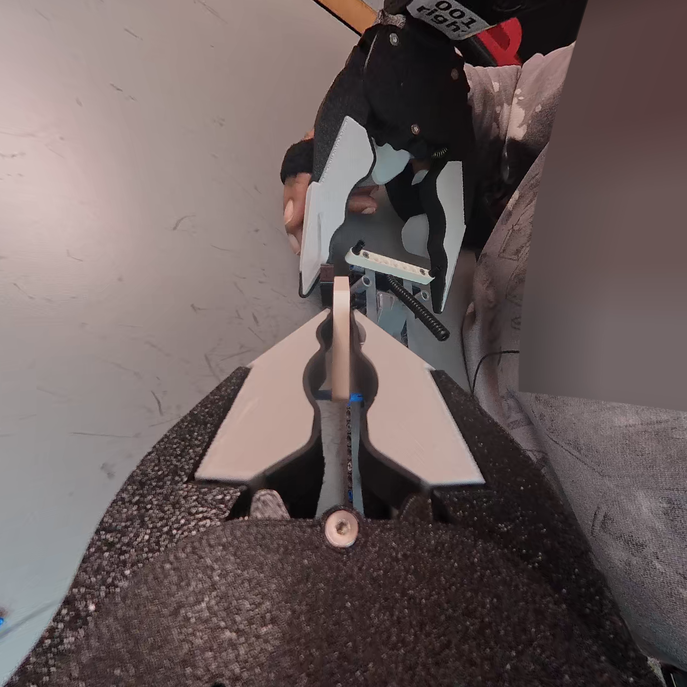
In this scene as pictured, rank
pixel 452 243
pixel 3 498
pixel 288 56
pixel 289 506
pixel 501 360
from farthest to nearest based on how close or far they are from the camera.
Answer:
1. pixel 288 56
2. pixel 501 360
3. pixel 452 243
4. pixel 289 506
5. pixel 3 498

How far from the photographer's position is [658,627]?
0.19 meters

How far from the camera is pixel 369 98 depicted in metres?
0.16

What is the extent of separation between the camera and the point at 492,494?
6.1cm

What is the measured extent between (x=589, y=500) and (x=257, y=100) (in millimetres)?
455

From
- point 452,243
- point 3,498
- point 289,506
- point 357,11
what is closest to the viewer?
point 3,498

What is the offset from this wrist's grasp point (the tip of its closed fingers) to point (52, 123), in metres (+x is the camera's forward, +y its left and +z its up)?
(0.032, 0.186, 0.126)

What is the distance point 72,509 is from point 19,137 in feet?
0.70

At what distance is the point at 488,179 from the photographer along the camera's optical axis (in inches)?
13.99

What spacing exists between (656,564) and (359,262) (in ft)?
0.88

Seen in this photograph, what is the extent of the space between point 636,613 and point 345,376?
276 millimetres

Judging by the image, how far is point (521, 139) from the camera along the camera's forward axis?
309mm

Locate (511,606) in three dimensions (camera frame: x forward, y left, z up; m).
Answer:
(0.043, -0.025, -0.039)

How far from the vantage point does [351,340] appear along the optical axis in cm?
13.8

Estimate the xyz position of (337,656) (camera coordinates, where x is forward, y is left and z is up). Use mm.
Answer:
(39, 1, -42)

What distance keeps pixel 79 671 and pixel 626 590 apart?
1.019 ft

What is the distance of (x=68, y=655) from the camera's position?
1.58 inches

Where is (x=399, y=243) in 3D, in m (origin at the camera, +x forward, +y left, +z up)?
(0.313, -0.061, 0.108)

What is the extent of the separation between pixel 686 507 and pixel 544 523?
0.21 metres

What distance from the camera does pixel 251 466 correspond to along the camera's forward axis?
66 mm

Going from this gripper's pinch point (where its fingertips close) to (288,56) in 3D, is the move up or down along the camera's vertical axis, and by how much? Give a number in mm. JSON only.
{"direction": "up", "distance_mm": 327}

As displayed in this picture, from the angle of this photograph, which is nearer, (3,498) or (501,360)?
(3,498)

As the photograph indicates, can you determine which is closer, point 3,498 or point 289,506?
point 3,498

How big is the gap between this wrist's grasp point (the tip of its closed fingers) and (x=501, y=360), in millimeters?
197

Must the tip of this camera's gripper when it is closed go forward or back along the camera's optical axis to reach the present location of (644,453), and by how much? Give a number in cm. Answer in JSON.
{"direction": "forward", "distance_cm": 3.2}

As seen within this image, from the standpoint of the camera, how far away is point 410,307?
7.05 inches

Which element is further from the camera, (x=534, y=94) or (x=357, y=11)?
(x=357, y=11)
